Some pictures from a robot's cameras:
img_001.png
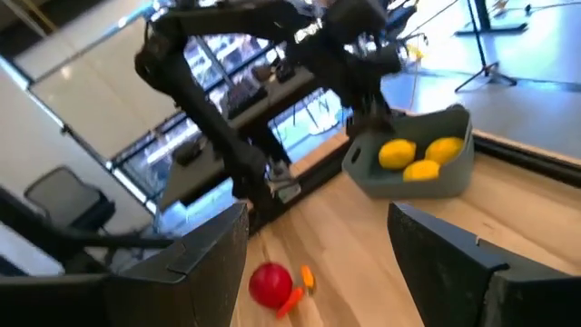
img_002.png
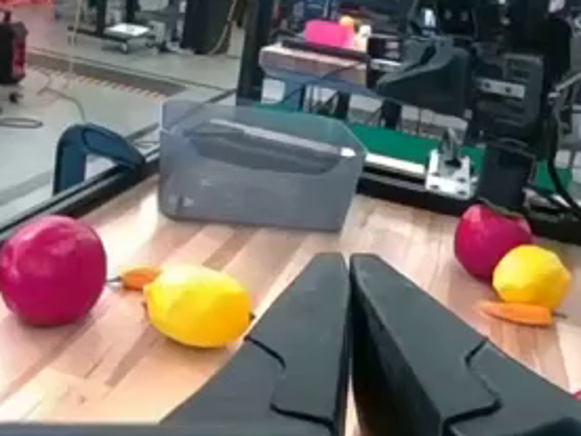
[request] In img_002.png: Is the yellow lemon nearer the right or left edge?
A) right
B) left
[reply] B)
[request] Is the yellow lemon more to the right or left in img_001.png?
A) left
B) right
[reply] B)
